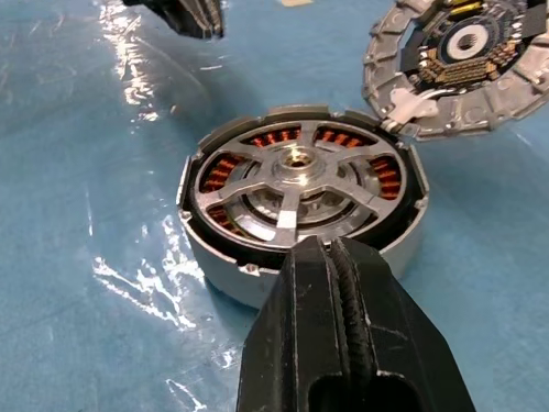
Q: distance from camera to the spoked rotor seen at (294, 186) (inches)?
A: 6.2 in
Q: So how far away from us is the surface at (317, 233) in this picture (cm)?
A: 14.0 cm
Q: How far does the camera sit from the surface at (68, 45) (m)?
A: 0.343 m
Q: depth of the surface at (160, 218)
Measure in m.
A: 0.203 m
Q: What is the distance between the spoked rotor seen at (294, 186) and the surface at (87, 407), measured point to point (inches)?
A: 4.1 in
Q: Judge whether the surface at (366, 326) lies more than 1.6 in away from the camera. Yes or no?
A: yes
